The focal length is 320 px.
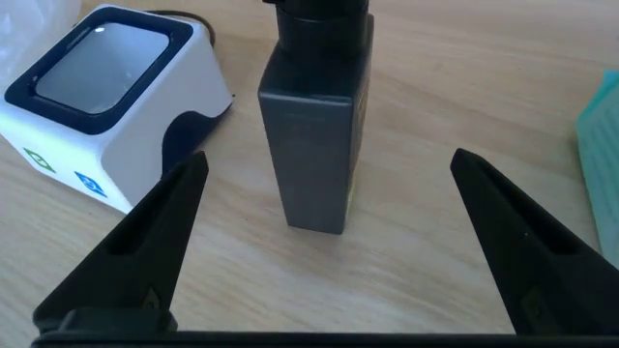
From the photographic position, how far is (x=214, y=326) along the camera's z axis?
0.154 meters

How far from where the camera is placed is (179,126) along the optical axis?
19.6 cm

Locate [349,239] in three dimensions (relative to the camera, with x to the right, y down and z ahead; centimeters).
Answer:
(2.2, 3.5, 17.4)

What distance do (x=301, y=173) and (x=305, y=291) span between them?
0.064 m

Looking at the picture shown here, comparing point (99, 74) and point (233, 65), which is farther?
point (233, 65)

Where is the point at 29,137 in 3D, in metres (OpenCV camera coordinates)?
(-0.147, -0.020, 0.167)

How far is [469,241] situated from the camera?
0.557 ft

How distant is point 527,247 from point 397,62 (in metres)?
0.213

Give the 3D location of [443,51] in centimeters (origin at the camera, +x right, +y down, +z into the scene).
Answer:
(11.2, -10.3, 26.5)

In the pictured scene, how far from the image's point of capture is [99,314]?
2.38 inches

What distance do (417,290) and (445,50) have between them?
0.669ft

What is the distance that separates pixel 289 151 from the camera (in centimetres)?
12.4

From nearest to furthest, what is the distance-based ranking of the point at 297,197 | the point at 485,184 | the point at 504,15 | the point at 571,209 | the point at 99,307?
the point at 99,307
the point at 485,184
the point at 297,197
the point at 571,209
the point at 504,15

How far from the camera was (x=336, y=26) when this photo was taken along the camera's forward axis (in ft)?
0.316

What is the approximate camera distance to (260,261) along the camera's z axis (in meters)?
0.171

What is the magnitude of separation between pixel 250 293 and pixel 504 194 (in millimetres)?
123

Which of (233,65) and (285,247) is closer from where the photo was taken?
(285,247)

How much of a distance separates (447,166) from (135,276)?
0.591 ft

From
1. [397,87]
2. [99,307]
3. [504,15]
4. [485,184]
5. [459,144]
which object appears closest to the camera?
[99,307]

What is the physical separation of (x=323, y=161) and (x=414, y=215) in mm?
83

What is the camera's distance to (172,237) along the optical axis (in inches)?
3.53

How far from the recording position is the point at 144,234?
0.277ft

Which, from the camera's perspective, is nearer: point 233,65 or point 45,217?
point 45,217
